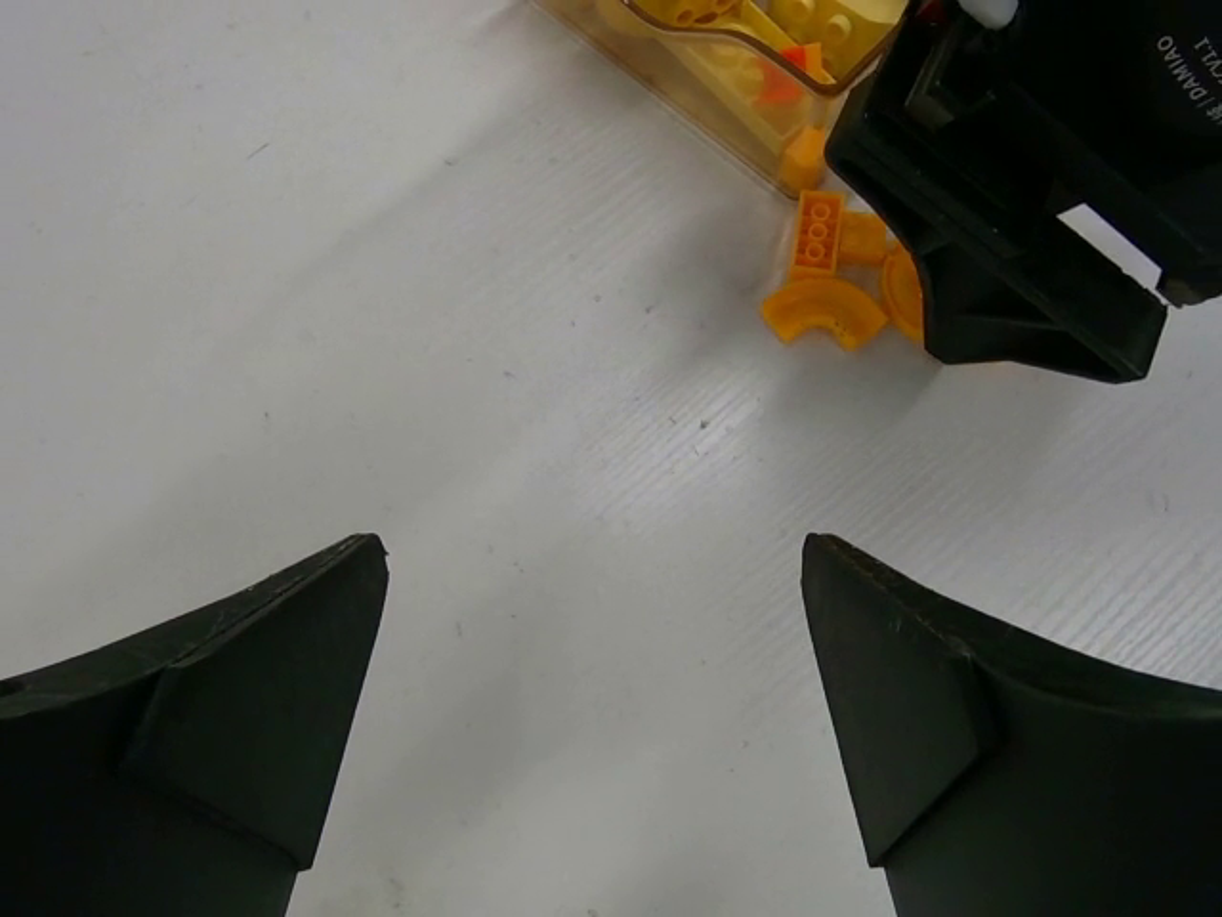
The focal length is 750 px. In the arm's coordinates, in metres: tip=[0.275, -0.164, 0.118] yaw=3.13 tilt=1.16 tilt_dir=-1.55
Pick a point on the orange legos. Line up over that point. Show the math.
Orange legos: pixel (831, 287)
Spot straight below the gripper: (630, 601)
Offset right in the image ~ 0.074 m
Offset up in the image ~ 0.107 m
Image right, in the arm's axes = (cos(yaw), sin(yaw)) = (cos(3.13), sin(3.13)) = (-1.000, 0.012)
Image up, in the arm's axes = (-sin(yaw), cos(yaw)) = (-0.012, -1.000)
Move = offset right * image right + offset up * image up = 0.074 * (-1.000, 0.012) + 0.107 * (-0.012, -1.000) = (-0.075, -0.106) m
Target = tip + move = (0.275, -0.164) + (-0.075, -0.106) = (0.200, -0.270) m
Length of the move = sqrt((-0.075)**2 + (-0.106)**2) = 0.130 m
Lined up to begin with (within 0.02 m)? 0.130 >= 0.02, so no
